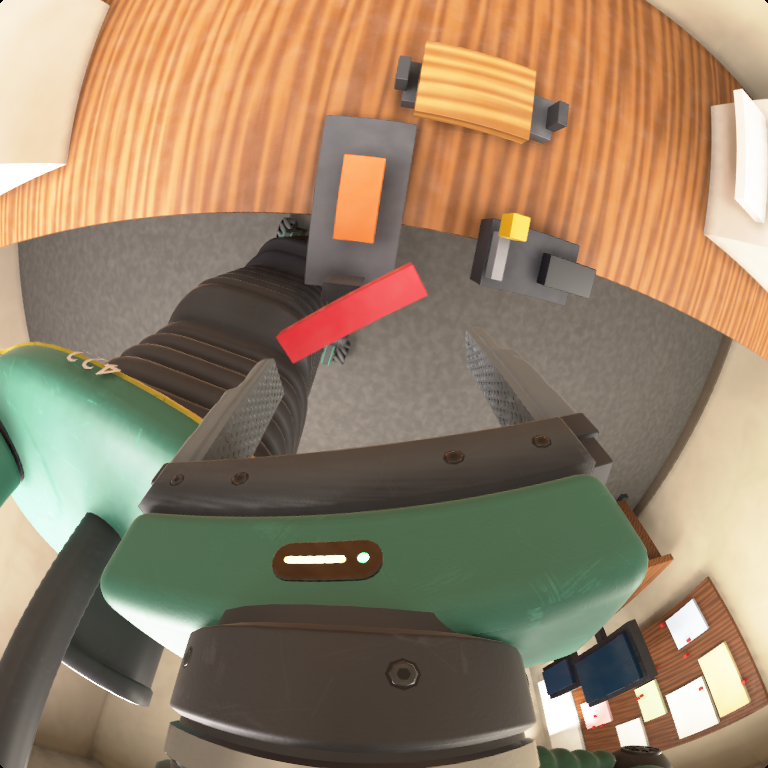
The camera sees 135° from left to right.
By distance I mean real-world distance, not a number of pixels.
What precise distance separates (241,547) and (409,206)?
594mm

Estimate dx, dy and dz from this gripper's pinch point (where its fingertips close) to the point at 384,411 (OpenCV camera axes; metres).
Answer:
(0.010, 0.160, 1.558)

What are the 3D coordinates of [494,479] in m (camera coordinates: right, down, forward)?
(0.022, 0.019, 0.060)

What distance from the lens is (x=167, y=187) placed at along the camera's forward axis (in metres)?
0.479

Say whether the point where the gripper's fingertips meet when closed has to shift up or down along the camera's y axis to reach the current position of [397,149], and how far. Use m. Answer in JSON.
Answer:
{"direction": "up", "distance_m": 0.388}

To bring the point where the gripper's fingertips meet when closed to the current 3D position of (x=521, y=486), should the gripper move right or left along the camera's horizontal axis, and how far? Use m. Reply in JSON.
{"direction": "right", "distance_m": 0.035}

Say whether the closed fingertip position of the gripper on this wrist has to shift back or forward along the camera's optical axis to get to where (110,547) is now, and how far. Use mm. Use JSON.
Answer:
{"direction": "forward", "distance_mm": 21}

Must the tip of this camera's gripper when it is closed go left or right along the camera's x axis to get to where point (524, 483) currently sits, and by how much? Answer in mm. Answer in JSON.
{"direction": "right", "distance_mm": 36}

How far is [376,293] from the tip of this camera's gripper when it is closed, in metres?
0.254

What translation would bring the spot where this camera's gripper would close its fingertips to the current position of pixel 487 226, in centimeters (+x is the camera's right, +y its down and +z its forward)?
(18.6, -25.9, 31.2)

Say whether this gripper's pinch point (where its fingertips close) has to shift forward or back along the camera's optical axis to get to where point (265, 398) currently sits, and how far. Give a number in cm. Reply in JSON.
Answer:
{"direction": "back", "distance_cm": 2.3}

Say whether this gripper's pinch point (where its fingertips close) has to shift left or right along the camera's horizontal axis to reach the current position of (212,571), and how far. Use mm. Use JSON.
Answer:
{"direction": "left", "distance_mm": 23}

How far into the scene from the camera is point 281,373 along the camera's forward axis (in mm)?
506

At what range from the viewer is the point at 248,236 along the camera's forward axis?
4.330 feet

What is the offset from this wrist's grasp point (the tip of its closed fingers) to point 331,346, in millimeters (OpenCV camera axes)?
(-205, -139, 1118)

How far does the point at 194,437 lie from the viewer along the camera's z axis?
0.112 m

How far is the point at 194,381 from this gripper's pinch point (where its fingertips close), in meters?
0.297

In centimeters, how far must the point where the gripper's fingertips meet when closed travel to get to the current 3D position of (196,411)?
25.1

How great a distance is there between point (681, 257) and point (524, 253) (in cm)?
51.7

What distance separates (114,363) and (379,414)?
1.468 meters
